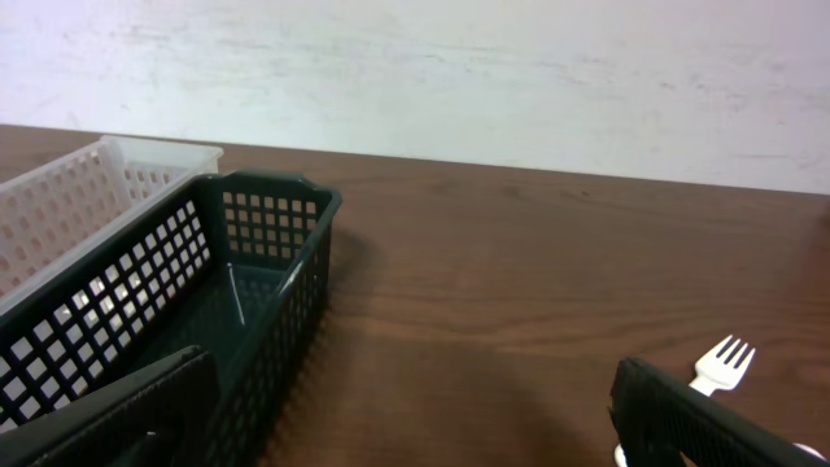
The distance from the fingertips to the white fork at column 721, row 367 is thirty-two centimetres.
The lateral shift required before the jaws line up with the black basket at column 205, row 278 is eighteen centimetres to the left.
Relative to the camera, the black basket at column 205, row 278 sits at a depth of thirty-six centimetres.
